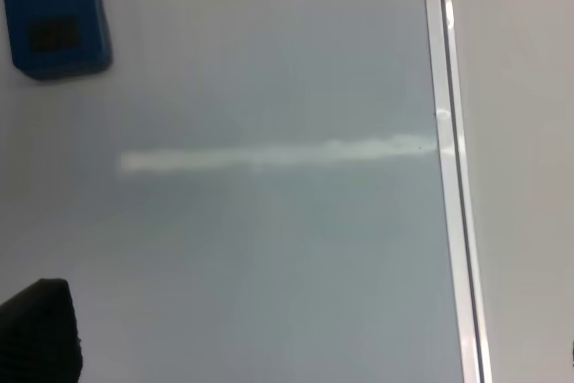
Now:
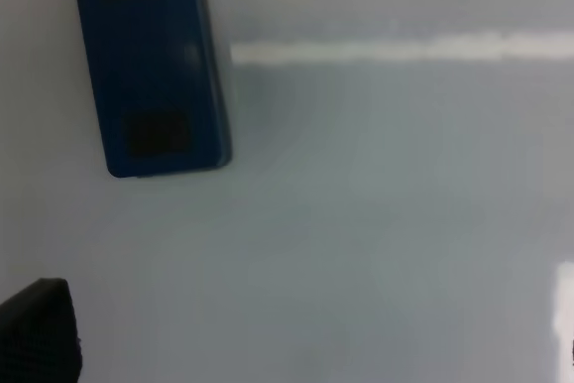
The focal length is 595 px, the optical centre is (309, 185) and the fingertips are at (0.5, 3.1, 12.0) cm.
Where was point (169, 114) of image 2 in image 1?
[64, 22]
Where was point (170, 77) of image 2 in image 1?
out of view
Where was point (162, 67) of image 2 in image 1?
out of view
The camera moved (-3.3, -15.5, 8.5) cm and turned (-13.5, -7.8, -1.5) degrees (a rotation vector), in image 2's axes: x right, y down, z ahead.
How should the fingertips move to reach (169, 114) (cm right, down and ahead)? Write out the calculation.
Same point in image 1: (64, 22)
Lens distortion: small
Corrected for the turn = (64, 22) rotated by (13.5, 7.8, 1.5) degrees = (142, -136)
Shift in y = -136 - 114 = -250 px
Pixels from centre = -136 - 185 = -321 px
Depth = (focal length * move down - pixels from centre * move ahead) / shift = (595 * (-15.5) - (-321) * 8.5) / (-250) = (-9222.5 - (-2728.5)) / (-250) = -6494 / (-250) = 26.0 cm
Right of the camera = (x - centre x) * depth / focal length = (169 - 309) * 26.0 / 595 = -6.1 cm
Down from the camera = (y - centre y) * depth / focal length = (114 - 185) * 26.0 / 595 = -3.1 cm
Offset = (right, down, depth) - fingertips = (-6.1, -3.1, 26.0) - (0.5, 3.1, 12.0) = (-6.6, -6.2, 14.0) cm
Would closing now pinch that exact spot? no
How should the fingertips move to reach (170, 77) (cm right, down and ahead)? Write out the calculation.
Same point in image 1: out of view, so can't triangulate
Estimated depth ≈ 26.7 cm
Right of the camera = (x - centre x) * depth / focal length = (170 - 309) * 26.7 / 595 = -6.2 cm
Down from the camera = (y - centre y) * depth / focal length = (77 - 185) * 26.7 / 595 = -4.8 cm
Offset = (right, down, depth) - fingertips = (-6.2, -4.8, 26.7) - (0.5, 3.1, 12.0) = (-6.7, -7.9, 14.7) cm
Would closing now pinch that exact spot? no
